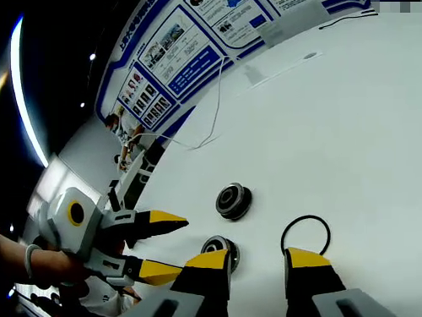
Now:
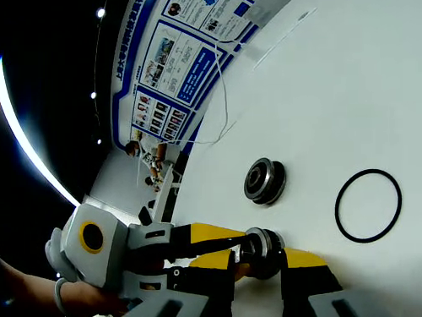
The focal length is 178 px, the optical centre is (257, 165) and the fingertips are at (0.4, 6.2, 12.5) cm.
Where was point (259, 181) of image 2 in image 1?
[230, 201]
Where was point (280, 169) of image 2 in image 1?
[248, 195]
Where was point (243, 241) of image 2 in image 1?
[209, 244]
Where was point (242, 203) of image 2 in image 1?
[211, 214]
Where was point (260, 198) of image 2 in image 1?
[227, 214]
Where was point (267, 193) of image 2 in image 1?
[234, 211]
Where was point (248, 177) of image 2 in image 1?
[221, 195]
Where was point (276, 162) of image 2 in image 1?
[246, 189]
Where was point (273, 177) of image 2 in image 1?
[241, 201]
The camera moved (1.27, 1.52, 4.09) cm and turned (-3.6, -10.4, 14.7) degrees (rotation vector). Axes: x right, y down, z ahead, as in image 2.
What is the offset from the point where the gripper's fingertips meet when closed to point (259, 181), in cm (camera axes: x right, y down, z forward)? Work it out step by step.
Match in image 1: (230, 201)
Lens distortion: too large to triangulate
Estimated depth ≈ 15.7 cm
Right of the camera = (x - centre x) * depth / focal length = (259 - 257) * 15.7 / 178 = 0.2 cm
Down from the camera = (y - centre y) * depth / focal length = (181 - 165) * 15.7 / 178 = 1.4 cm
From the fingertips = (right, down, depth) - fingertips = (0.2, 1.4, 15.7) - (0.4, 6.2, 12.5) = (-0.2, -4.8, 3.2) cm
Would the fingertips close on that exact spot? no
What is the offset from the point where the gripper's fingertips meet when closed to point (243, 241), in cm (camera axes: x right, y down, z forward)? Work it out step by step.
Match in image 1: (209, 244)
Lens distortion: too large to triangulate
Estimated depth ≈ 13.3 cm
Right of the camera ≈ -1.1 cm
Down from the camera ≈ 6.0 cm
From the fingertips = (right, down, depth) - fingertips = (-1.1, 6.0, 13.3) - (0.4, 6.2, 12.5) = (-1.5, -0.2, 0.8) cm
Would the fingertips close on that exact spot? maybe
